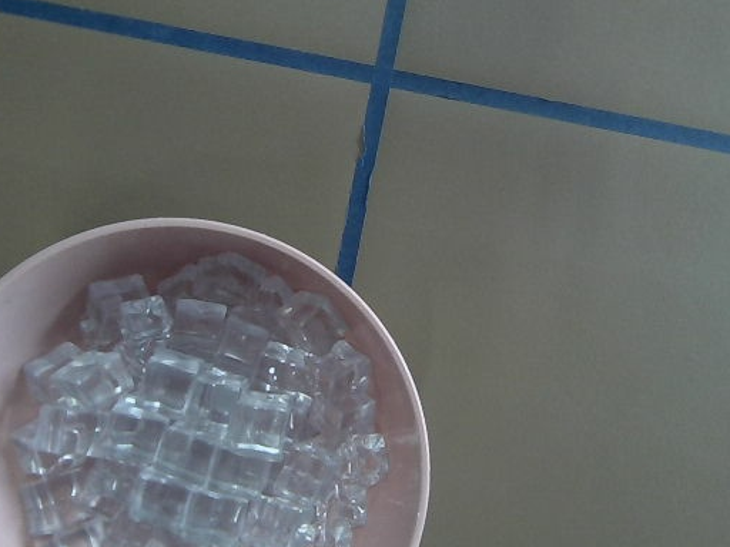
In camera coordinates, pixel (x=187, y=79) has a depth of 14.1 in.
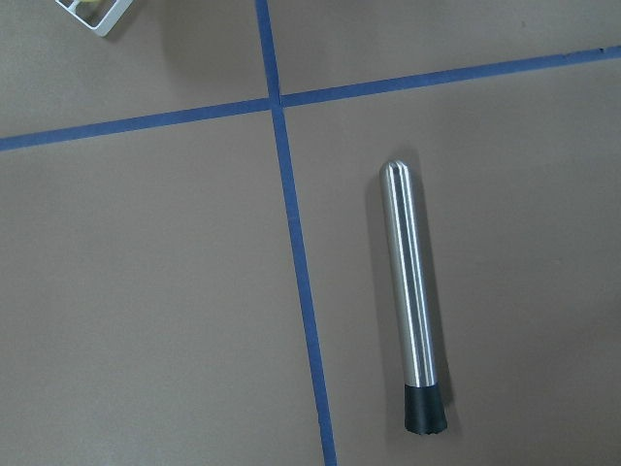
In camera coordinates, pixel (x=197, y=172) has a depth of 14.2 in.
